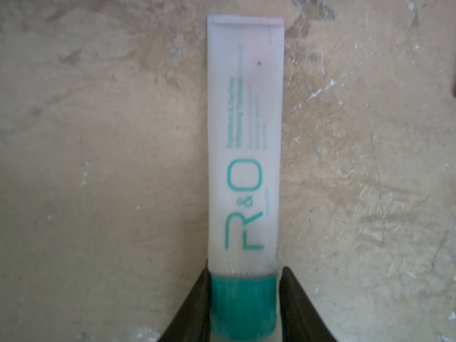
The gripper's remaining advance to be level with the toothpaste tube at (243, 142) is 1 in.
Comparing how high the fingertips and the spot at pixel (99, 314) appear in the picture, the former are higher.
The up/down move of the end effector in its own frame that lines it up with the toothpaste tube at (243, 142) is 2 in up.
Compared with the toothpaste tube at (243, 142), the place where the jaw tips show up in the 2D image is lower.
